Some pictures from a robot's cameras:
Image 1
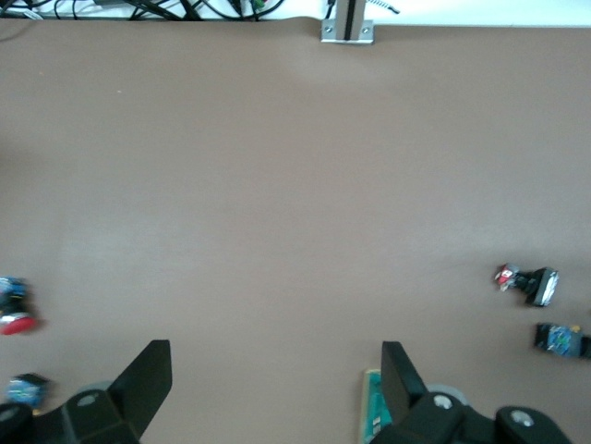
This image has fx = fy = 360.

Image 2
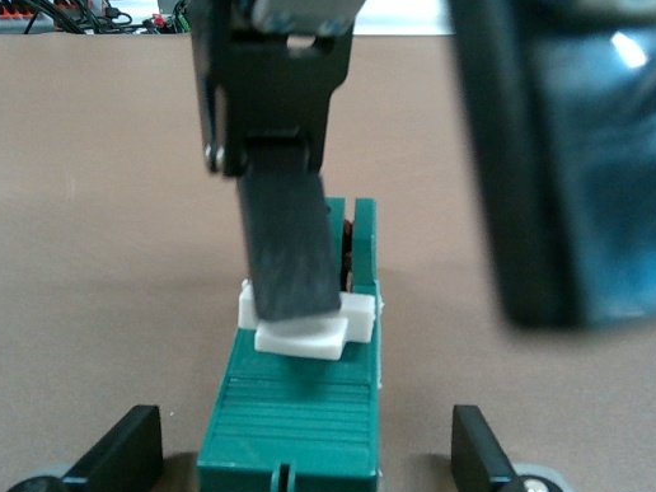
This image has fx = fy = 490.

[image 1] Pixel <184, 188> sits 53.2 centimeters from the camera.
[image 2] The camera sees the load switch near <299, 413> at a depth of 12.8 centimeters.
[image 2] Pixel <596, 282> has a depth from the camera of 7.0 centimeters.
